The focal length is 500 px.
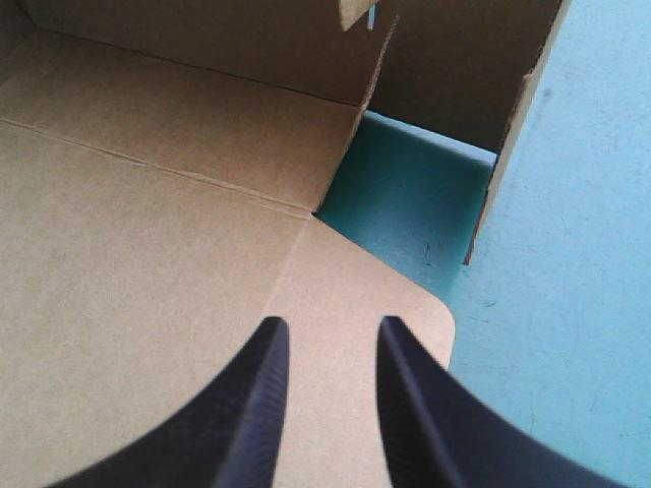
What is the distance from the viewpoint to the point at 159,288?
0.273m

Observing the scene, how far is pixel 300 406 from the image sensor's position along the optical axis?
0.779 ft

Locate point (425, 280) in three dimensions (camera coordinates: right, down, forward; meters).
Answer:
(0.056, 0.033, 0.278)

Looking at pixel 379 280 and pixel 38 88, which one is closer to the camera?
pixel 379 280

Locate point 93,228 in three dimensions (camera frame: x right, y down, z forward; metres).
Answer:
(-0.135, 0.004, 0.295)

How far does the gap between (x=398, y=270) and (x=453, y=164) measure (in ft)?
0.298

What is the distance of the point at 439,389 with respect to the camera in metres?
0.086

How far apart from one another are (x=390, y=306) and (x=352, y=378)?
0.044m

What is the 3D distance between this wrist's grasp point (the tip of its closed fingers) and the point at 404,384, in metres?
0.037

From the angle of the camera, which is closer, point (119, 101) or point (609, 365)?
point (609, 365)

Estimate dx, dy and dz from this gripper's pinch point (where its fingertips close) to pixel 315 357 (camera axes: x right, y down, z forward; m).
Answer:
(-0.006, 0.036, 0.129)

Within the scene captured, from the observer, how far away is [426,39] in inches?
11.28

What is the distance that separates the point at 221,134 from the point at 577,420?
262mm

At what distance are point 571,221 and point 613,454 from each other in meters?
0.131

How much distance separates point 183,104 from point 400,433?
1.021 feet

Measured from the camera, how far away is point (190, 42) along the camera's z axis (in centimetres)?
35.5

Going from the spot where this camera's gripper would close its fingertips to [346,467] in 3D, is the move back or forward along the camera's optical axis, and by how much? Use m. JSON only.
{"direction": "forward", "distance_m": 0.101}

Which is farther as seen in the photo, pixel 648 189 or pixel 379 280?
pixel 648 189

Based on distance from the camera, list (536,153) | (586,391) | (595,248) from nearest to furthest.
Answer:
1. (586,391)
2. (595,248)
3. (536,153)

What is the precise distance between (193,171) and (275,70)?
0.307 feet

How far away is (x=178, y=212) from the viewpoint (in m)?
0.302

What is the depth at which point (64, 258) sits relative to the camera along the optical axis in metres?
0.283

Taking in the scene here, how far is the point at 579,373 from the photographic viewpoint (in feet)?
0.821

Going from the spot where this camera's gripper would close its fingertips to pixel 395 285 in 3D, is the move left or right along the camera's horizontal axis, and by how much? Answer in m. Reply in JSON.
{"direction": "right", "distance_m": 0.037}

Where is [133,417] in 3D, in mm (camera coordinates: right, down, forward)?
(-88, 91, 234)

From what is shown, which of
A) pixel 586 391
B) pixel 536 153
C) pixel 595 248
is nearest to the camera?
pixel 586 391

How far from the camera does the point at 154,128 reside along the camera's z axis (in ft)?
1.121
